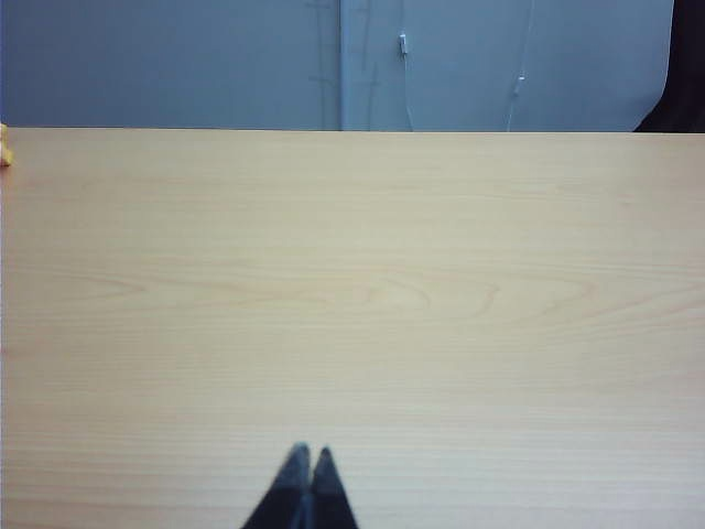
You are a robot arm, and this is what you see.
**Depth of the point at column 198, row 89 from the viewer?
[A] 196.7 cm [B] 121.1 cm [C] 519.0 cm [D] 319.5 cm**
[B] 121.1 cm

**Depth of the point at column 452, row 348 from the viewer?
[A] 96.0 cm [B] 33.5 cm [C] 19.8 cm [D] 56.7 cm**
[B] 33.5 cm

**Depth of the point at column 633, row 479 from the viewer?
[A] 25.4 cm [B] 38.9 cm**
[A] 25.4 cm

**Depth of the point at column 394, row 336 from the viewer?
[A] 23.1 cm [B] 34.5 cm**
[B] 34.5 cm

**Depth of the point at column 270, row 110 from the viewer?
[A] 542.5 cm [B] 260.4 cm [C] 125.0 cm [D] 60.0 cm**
[C] 125.0 cm

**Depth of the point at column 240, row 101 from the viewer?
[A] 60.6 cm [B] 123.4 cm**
[B] 123.4 cm

